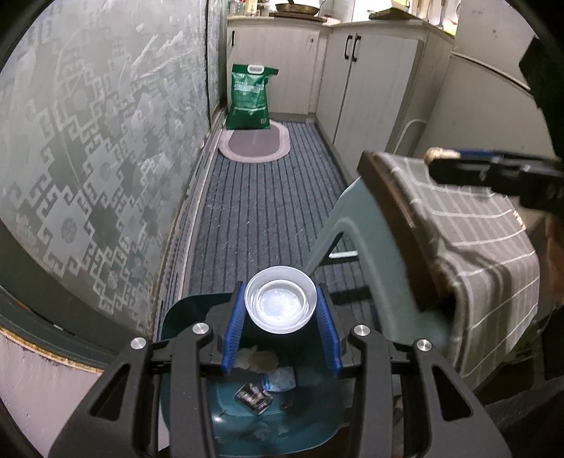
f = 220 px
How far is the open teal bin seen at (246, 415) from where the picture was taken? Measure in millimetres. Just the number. 360
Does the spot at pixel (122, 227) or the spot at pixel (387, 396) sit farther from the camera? spot at pixel (122, 227)
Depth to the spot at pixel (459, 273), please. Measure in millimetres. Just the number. 112
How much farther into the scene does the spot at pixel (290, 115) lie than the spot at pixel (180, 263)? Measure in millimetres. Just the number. 759
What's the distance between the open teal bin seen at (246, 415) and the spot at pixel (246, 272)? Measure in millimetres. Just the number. 400
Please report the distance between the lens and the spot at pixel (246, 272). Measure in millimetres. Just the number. 620
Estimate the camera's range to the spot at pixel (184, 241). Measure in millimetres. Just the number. 585
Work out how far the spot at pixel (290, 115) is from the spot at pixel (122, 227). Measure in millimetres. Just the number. 1321
